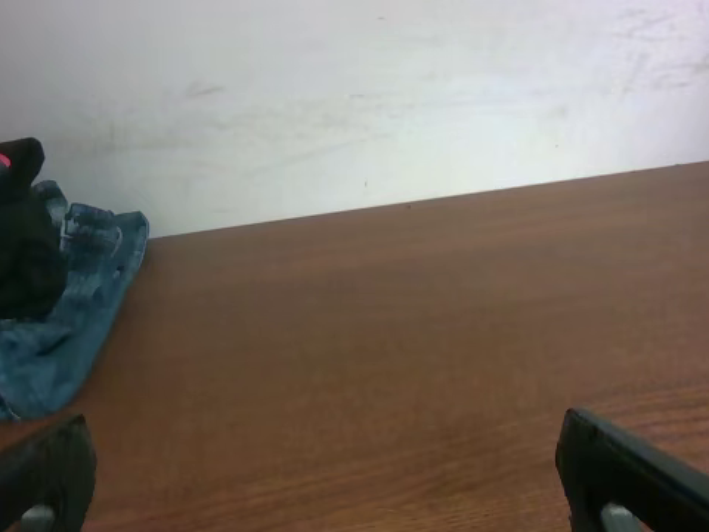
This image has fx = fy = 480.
Roughly how far is the surface at (665, 194) from the surface at (56, 333) in the actual scene in meters? No need to be exact.
0.70m

Which is the closer of the two, the surface at (665, 194) or the surface at (262, 271)?
the surface at (262, 271)

Give me the depth of the surface at (525, 226). Answer in meters. No need to be exact.
0.58m

Depth of the surface at (567, 506) from the viewer in meters? No need to be exact.
0.27m

How distant is the surface at (525, 226) from the surface at (491, 260) in meters? No need to be exact.
0.10m

Camera distance of the surface at (56, 333) in meters? No need to be exact.
0.36m

